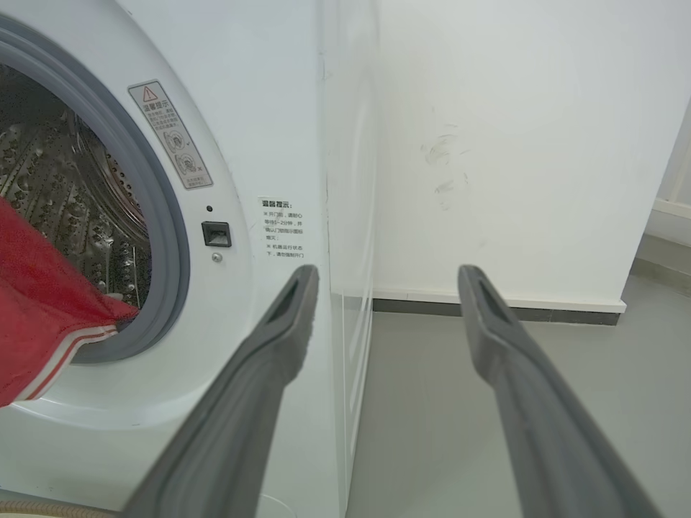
The white wall at column 535, row 144 appears at a camera distance of 29.6 inches.
The spot at column 251, row 293 lies at roughly 12.4 inches from the camera.
The actual distance between the spot at column 251, row 293 and the white wall at column 535, row 144 is close to 28.6 inches.
Relative to the camera, the spot at column 253, row 199 sits at a depth of 10.7 inches.
The picture puts the spot at column 386, row 42 at a depth of 28.3 inches.
From the lens, the spot at column 73, row 219 is about 25.6 inches away.
The nearer to the camera, of the spot at column 346, row 265 and the spot at column 79, row 42, is the spot at column 79, row 42.
The spot at column 73, row 219 lies at a distance from the spot at column 346, row 265 of about 21.5 inches.
